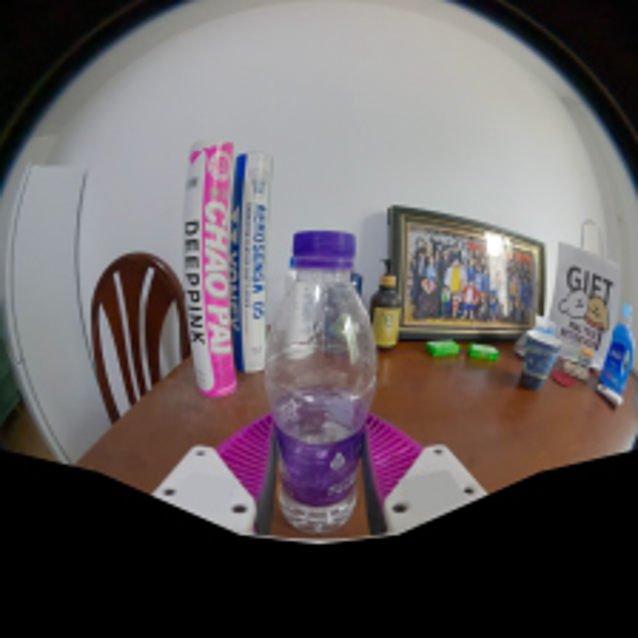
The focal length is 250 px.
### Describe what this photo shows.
A gripper with pink ribbed fingers is positioned around a clear bottle with a purple cap. Behind it are tall printed tubes, a dark pump bottle, a framed group picture and several smaller items. A plain pale wall fills the background.

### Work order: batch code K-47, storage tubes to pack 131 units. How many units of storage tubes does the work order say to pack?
The work order says to pack 131 units.

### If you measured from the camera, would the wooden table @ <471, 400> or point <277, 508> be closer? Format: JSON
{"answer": "point <277, 508>"}

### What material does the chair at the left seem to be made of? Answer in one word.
Wood

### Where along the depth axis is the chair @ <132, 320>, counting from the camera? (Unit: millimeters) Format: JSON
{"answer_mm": 571}

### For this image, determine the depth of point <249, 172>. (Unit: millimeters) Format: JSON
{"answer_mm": 344}

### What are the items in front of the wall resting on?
They are resting on a brown table.

